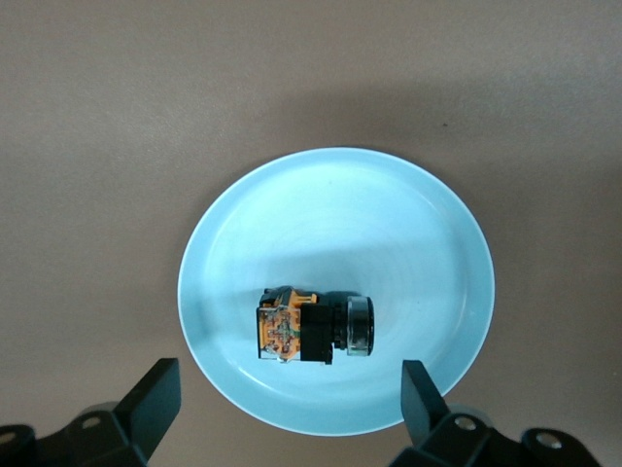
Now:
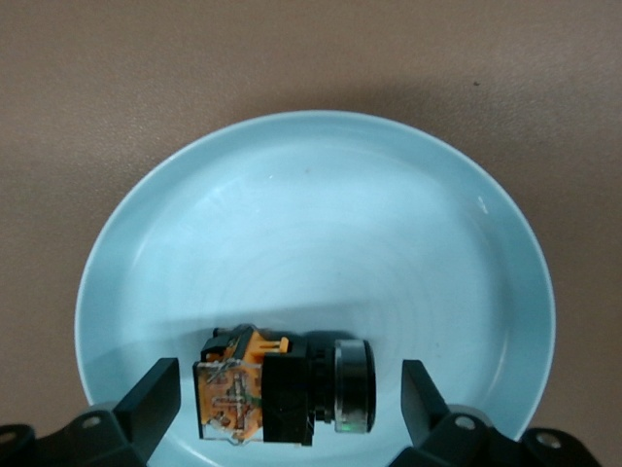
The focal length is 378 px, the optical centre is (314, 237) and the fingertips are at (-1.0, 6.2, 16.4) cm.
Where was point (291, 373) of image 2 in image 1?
[319, 316]
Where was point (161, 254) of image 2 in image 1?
[231, 238]
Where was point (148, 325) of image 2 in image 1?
[220, 286]
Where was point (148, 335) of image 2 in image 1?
[220, 292]
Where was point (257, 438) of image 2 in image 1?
[296, 358]
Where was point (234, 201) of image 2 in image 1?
[281, 203]
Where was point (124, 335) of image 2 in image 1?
[204, 293]
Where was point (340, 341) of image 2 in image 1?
[351, 297]
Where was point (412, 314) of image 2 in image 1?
[400, 279]
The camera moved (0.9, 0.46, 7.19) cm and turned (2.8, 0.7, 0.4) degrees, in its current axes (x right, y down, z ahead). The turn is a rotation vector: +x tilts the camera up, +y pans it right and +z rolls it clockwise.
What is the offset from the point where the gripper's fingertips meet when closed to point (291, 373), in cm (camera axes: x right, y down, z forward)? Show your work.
In image 1: (319, 316)
Lens distortion: small
Corrected for the turn = (319, 316) rotated by (-2.8, -0.7, -0.4) degrees = (315, 335)
Parallax in y = 335 - 373 = -38 px
Pixels from centre = 335 - 237 = 98 px
Depth = (focal length * move down - pixels from centre * move ahead) / parallax = (378 * 0.46 - 98 * 7.19) / (-38) = (173.88 - 704.62) / (-38) = -530.74 / (-38) = 14.0 cm
Right of the camera = (x - centre x) * depth / focal length = (291 - 314) * 14.0 / 378 = -0.9 cm
Down from the camera = (y - centre y) * depth / focal length = (373 - 237) * 14.0 / 378 = 5.0 cm
From the fingertips = (right, down, depth) - fingertips = (-0.9, 5.0, 14.0) - (-1.0, 6.2, 16.4) = (0.1, -1.2, -2.4) cm
Is that point where the fingertips would close? maybe
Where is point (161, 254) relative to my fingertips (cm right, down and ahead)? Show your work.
In image 1: (231, 238)
Lens distortion: small
Corrected for the turn = (231, 238) rotated by (-2.8, -0.7, -0.4) degrees = (226, 257)
Parallax in x = 226 - 161 = 65 px
Pixels from centre = 226 - 314 = -88 px
Depth = (focal length * move right - pixels from centre * move ahead) / parallax = (378 * 0.9 - (-88) * 7.19) / 65 = (340.2 - (-632.72)) / 65 = 972.92 / 65 = 15.0 cm
Right of the camera = (x - centre x) * depth / focal length = (161 - 314) * 15.0 / 378 = -6.1 cm
Down from the camera = (y - centre y) * depth / focal length = (254 - 237) * 15.0 / 378 = 0.7 cm
From the fingertips = (right, down, depth) - fingertips = (-6.1, 0.7, 15.0) - (-1.0, 6.2, 16.4) = (-5.1, -5.5, -1.4) cm
Is that point where the fingertips would close? no
